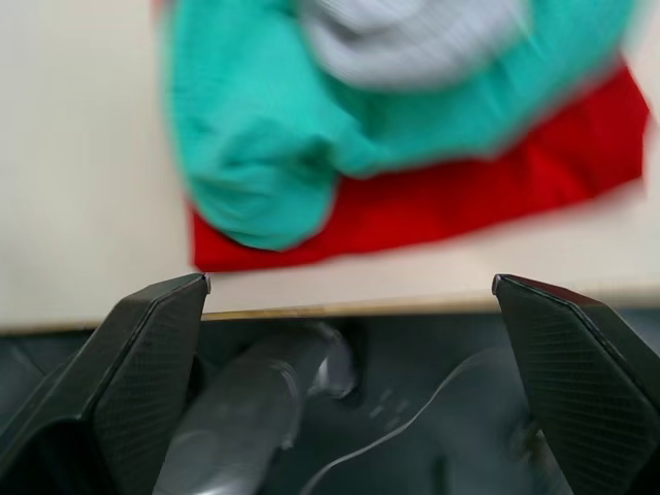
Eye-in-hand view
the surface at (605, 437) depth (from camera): 6 centimetres
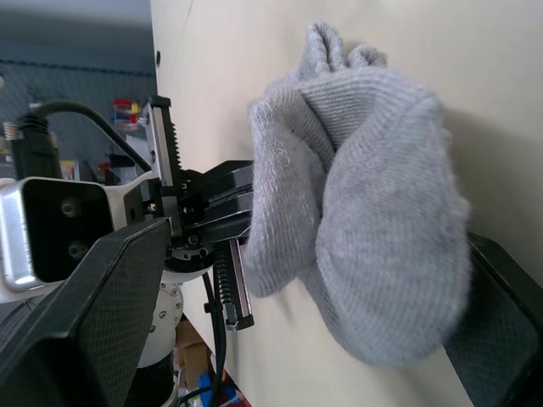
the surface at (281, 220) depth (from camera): 7 centimetres
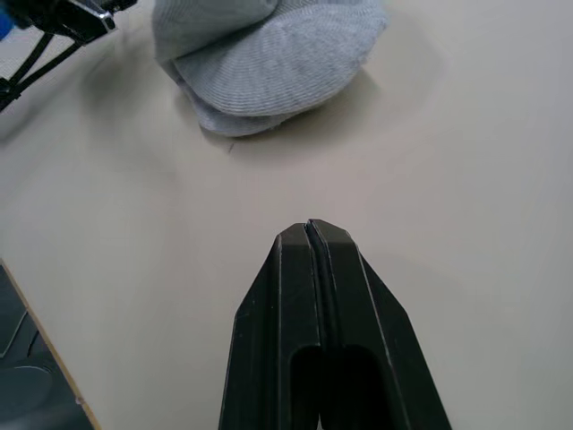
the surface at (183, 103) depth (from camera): 21 centimetres
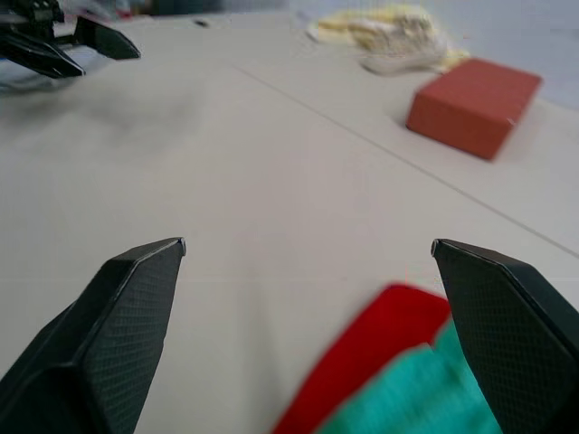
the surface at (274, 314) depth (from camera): 23 centimetres
